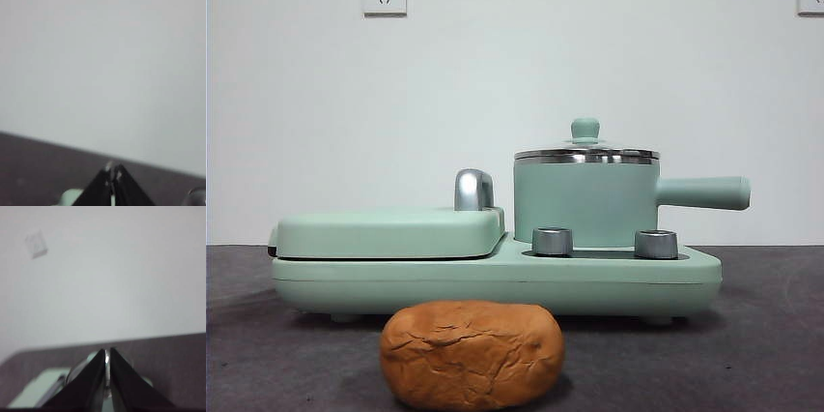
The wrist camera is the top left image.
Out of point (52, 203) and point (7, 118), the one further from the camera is point (7, 118).
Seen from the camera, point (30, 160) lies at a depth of 713 millimeters.
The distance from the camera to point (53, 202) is 607 millimeters.
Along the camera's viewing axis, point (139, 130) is 876 millimeters out.
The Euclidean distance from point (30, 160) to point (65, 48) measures 281 millimeters.
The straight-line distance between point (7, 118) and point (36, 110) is 75 millimeters.
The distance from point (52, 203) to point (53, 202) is 4 millimeters.
